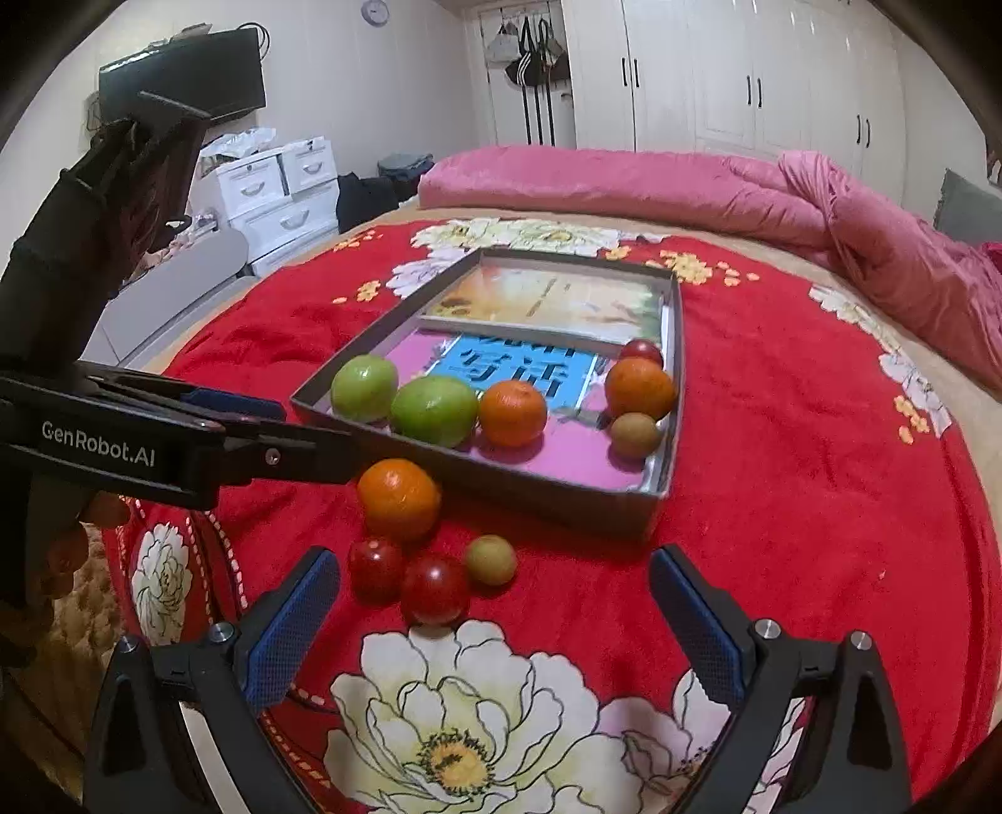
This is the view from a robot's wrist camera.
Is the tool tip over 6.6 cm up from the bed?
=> No
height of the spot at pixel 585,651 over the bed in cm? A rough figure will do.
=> Approximately 0 cm
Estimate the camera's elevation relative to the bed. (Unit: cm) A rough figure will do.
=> Approximately 16 cm
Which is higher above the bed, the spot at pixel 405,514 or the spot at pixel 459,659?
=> The spot at pixel 405,514
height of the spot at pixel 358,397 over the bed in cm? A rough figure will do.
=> Approximately 3 cm
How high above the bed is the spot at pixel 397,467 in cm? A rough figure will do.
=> Approximately 3 cm
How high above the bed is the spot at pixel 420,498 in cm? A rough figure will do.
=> Approximately 2 cm
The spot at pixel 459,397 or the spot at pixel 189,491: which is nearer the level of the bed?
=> The spot at pixel 459,397
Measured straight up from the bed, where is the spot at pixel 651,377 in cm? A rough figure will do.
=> Approximately 3 cm
